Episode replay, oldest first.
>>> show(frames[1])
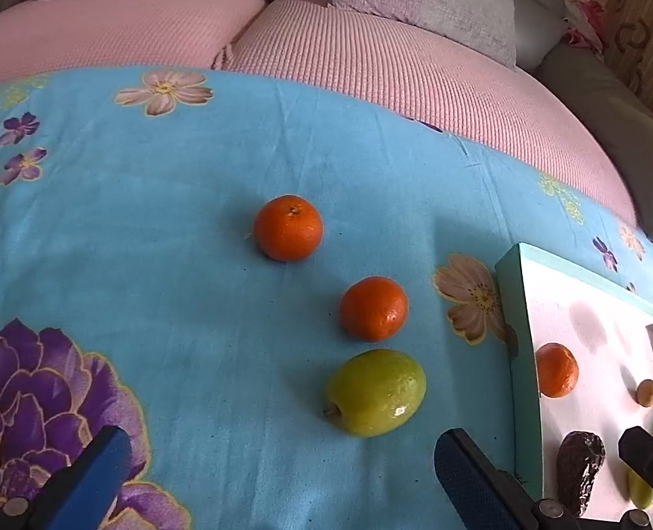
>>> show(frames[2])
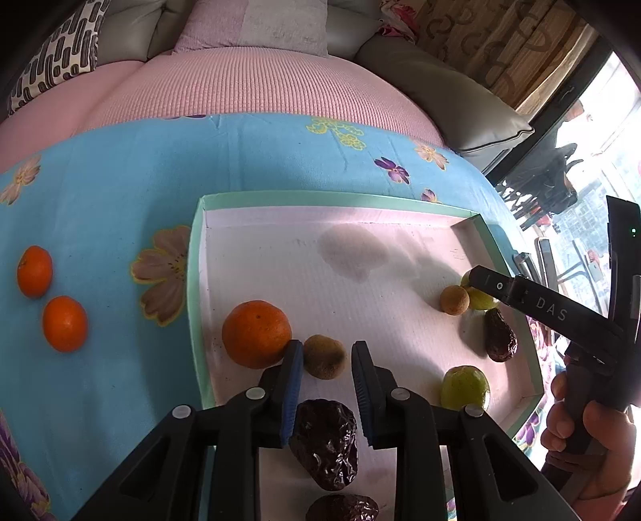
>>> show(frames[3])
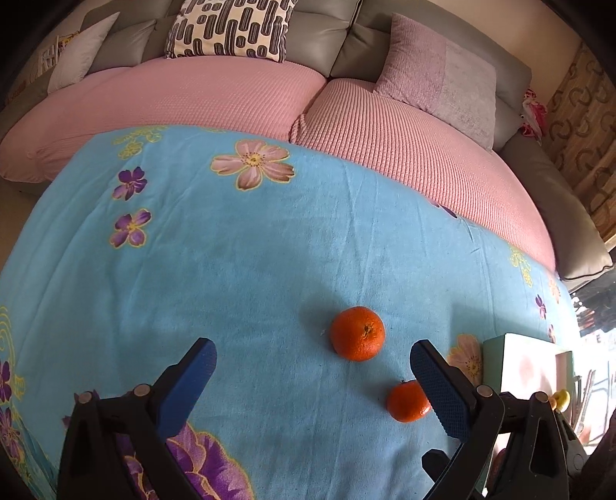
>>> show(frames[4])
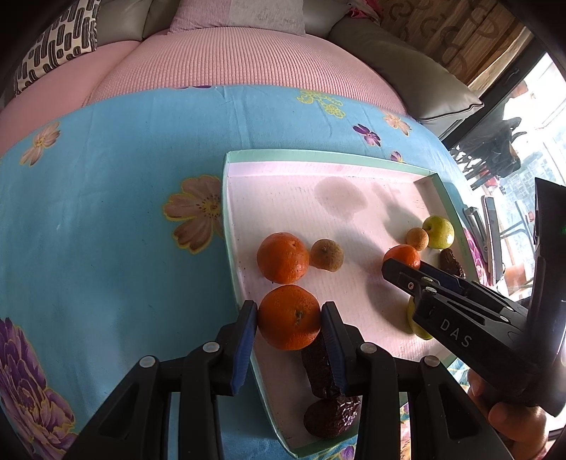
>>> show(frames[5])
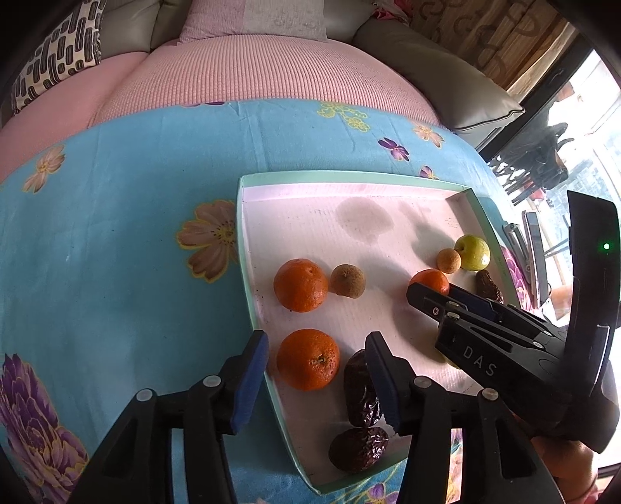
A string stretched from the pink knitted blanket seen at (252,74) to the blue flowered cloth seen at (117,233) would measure 0.32 m.
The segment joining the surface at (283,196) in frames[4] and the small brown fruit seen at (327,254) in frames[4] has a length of 0.07 m.
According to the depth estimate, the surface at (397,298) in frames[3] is 0.20 m from the camera.
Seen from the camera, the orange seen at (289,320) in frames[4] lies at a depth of 0.11 m.
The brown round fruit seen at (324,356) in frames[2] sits 0.13 m from the camera.
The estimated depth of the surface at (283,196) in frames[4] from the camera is 0.19 m.
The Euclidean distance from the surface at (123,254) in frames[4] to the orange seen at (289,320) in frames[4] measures 0.13 m.
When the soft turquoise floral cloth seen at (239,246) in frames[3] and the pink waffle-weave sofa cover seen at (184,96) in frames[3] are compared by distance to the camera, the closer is the soft turquoise floral cloth.
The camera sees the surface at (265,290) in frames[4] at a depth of 0.15 m.
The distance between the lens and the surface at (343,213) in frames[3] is 0.22 m.
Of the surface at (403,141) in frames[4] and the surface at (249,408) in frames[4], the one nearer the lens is the surface at (249,408) in frames[4].
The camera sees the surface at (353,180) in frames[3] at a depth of 0.25 m.
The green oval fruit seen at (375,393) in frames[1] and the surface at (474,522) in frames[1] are 0.08 m apart.
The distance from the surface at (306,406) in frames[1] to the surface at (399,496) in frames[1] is 0.07 m.
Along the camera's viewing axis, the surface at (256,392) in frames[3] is 0.14 m out.
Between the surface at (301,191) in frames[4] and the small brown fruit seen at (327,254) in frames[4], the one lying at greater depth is the surface at (301,191) in frames[4].
